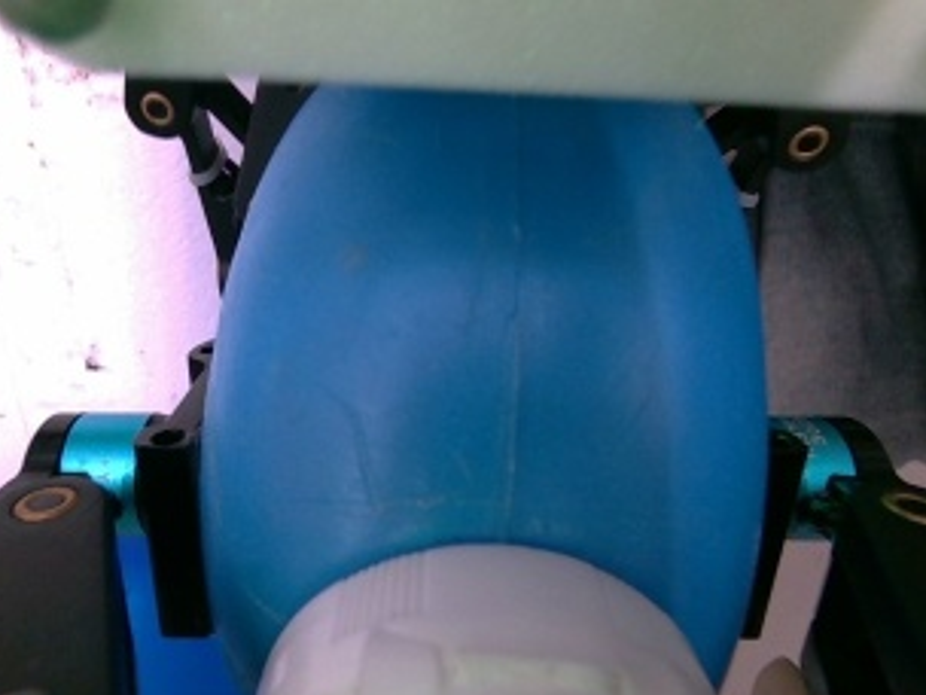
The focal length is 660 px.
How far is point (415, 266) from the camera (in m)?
0.065
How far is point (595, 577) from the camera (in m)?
0.062
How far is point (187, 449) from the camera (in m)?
0.081
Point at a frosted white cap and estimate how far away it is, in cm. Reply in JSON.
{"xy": [485, 638], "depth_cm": 5.3}
